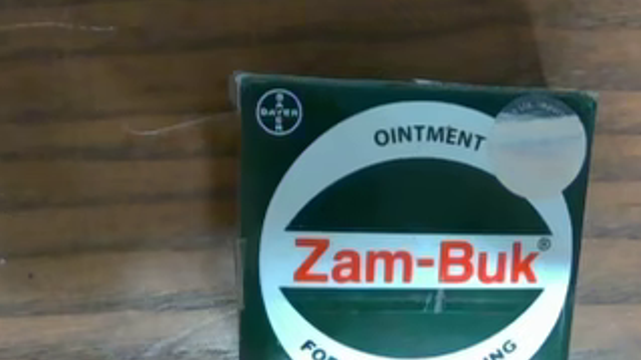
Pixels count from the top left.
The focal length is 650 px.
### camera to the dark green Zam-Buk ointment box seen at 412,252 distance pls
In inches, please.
4.4 inches

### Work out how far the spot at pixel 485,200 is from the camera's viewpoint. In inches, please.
4.4 inches

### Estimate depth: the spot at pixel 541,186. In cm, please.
11.1 centimeters

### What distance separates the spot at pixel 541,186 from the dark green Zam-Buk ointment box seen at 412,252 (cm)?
2.5 centimeters

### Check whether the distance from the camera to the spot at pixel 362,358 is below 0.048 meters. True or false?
False

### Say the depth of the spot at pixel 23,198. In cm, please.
13.8 centimeters

